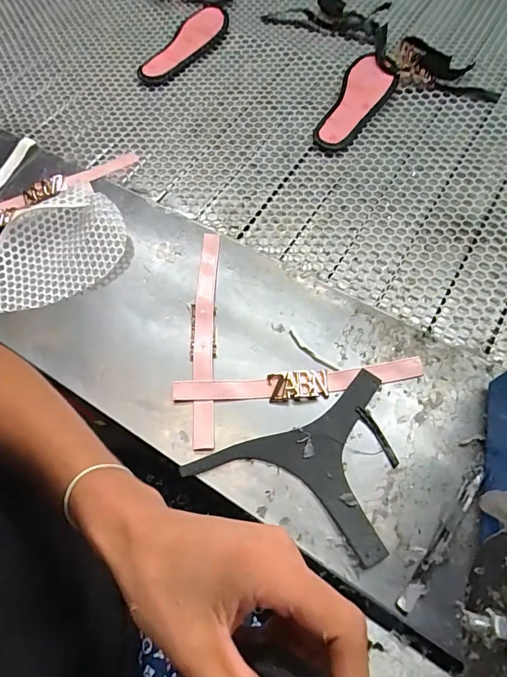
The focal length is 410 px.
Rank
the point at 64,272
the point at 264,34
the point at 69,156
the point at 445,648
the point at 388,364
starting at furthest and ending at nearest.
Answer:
the point at 264,34 → the point at 69,156 → the point at 64,272 → the point at 388,364 → the point at 445,648

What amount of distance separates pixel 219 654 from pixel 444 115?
0.709 meters

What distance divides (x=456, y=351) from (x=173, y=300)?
30.9 cm

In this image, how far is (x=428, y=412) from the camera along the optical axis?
0.407m

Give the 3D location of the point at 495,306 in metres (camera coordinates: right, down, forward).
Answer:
(0.282, -0.038, 0.482)

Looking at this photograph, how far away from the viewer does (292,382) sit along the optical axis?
16.49 inches

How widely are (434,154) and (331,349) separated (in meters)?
0.360

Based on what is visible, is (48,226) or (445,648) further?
(48,226)

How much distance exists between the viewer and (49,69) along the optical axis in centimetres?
71.0

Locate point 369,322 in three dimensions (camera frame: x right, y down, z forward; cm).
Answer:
(12.5, -1.7, 44.4)

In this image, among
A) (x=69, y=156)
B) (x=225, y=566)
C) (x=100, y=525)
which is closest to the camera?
(x=225, y=566)

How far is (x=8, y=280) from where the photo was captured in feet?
1.618

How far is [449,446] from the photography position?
15.43 inches

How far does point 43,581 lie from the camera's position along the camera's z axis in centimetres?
30.1

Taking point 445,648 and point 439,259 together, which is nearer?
point 445,648

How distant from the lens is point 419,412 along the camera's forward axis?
1.335 feet

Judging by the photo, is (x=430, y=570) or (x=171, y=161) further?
(x=171, y=161)

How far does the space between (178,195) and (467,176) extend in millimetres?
400

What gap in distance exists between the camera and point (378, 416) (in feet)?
1.334

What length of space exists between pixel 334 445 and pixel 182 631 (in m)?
0.242

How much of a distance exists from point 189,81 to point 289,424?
0.600 m

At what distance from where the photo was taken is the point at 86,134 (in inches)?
24.84

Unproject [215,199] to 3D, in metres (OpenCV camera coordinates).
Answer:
(-0.052, -0.189, 0.565)
